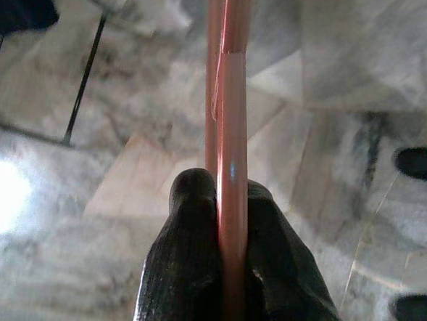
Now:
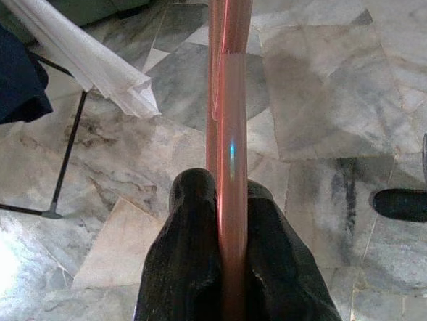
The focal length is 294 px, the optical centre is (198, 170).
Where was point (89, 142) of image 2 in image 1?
[106, 75]
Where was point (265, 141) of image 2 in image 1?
[291, 87]
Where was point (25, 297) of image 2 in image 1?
[40, 220]
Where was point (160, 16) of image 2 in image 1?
out of view
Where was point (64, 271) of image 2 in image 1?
[76, 199]
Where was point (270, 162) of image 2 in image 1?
[292, 109]
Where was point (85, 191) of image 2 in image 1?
[99, 124]
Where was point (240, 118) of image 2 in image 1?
moved
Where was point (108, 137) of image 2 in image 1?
[125, 70]
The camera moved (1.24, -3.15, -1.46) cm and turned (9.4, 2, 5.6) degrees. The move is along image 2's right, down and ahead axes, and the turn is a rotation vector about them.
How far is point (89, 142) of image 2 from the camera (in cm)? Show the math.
Match in image 1: (106, 75)
Lens distortion: small
Corrected for the turn = (106, 75) rotated by (-9.4, -2, -5.6) degrees = (92, 135)
Disparity in y = 135 − 142 = -7 px, too small to triangulate
Depth ≈ 112.2 cm
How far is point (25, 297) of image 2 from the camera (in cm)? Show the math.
Match in image 1: (40, 220)
Lens distortion: small
Corrected for the turn = (40, 220) rotated by (-9.4, -2, -5.6) degrees = (27, 290)
Disparity in y = 290 − 297 = -7 px, too small to triangulate
Depth ≈ 100.6 cm
